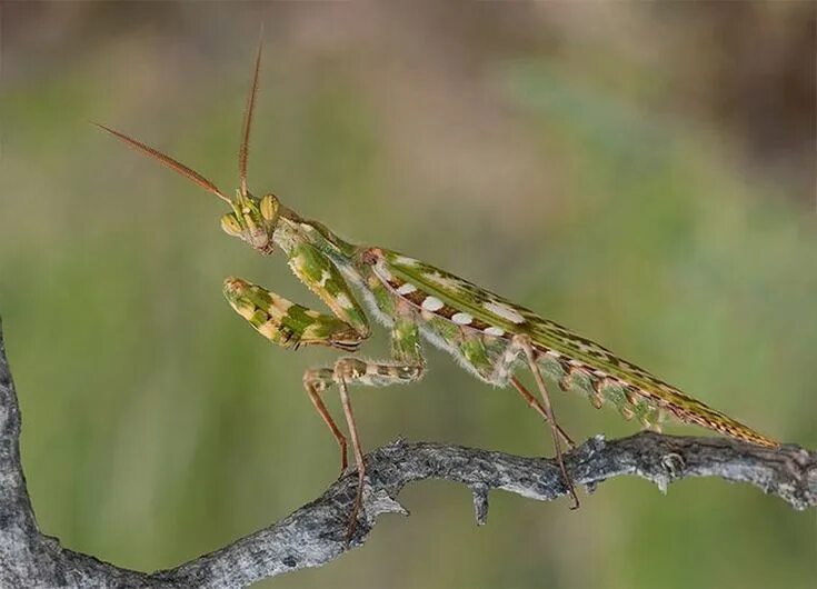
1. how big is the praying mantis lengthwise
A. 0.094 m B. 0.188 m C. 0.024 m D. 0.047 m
D.
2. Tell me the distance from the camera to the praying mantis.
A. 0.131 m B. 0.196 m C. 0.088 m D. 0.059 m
C.
